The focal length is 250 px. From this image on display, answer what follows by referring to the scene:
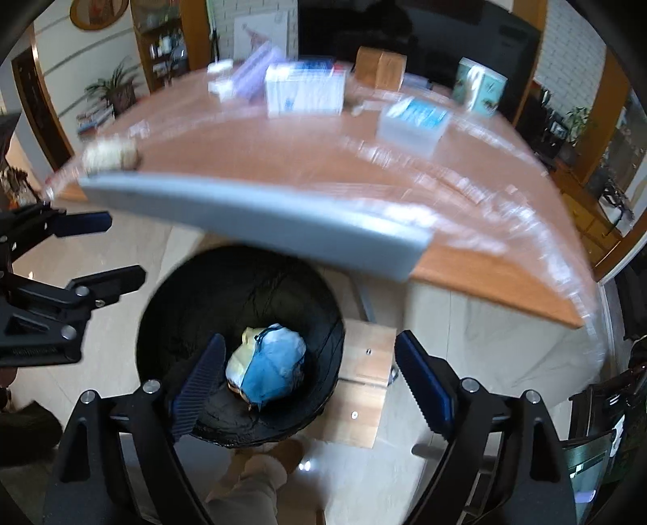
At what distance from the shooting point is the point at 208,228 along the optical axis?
163mm

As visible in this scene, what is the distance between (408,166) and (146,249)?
114.8cm

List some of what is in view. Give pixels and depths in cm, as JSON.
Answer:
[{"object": "wooden block", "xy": [364, 387], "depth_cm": 43.7}]

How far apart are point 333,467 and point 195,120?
99.9 centimetres

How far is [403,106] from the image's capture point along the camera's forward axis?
19.7cm

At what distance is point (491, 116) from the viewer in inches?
11.04

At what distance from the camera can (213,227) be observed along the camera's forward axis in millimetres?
160

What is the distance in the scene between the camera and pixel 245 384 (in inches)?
13.36

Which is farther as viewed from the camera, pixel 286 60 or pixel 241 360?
pixel 241 360

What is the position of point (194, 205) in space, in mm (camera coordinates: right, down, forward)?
(-75, -43, 145)

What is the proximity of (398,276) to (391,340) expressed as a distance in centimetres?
38.4

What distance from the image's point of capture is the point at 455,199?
6.24 inches

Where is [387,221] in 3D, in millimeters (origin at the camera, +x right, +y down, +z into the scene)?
(38, -26, 120)

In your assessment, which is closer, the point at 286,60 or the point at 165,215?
the point at 165,215

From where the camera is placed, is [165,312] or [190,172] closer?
[190,172]

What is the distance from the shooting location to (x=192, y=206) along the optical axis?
0.479ft

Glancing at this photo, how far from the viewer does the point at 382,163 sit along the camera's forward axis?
17.8 cm

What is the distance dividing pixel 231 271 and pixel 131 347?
0.94 meters
